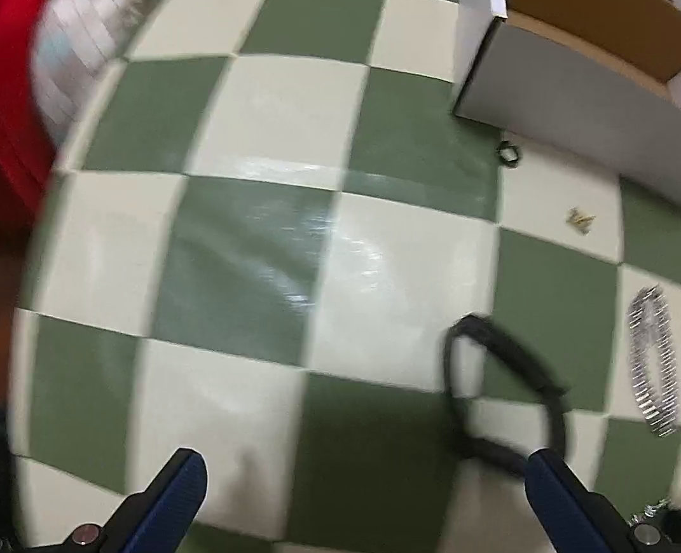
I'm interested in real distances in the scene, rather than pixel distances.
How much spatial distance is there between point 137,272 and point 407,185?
0.427ft

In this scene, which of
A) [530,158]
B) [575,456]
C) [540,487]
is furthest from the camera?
[530,158]

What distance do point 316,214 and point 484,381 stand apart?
0.336 feet

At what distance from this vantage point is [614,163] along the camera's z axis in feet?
0.570

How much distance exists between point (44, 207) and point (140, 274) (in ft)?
0.283

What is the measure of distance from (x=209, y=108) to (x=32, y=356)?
159 mm

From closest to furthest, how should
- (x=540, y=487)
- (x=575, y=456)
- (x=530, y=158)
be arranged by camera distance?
(x=540, y=487) < (x=575, y=456) < (x=530, y=158)

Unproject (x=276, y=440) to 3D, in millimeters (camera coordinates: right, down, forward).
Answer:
(-27, 67, 150)

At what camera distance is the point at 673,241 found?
17.0cm

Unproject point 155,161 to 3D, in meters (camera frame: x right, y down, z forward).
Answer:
(-0.093, -0.061, 0.177)

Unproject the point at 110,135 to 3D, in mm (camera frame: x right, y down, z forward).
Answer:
(-128, -84, 181)

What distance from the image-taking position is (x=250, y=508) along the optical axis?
0.472 ft

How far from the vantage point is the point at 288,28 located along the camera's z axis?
7.66 inches

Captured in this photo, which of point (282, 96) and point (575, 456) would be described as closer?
point (575, 456)

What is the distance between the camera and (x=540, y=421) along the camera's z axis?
0.494ft

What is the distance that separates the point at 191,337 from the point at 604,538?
0.162 metres

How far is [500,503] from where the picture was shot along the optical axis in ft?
0.470

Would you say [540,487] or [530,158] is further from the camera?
[530,158]

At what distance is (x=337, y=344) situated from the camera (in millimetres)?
158

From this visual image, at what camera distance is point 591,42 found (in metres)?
0.199

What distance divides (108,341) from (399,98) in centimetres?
18.3

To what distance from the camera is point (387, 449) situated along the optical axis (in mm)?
149

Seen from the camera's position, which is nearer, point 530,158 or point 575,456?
point 575,456
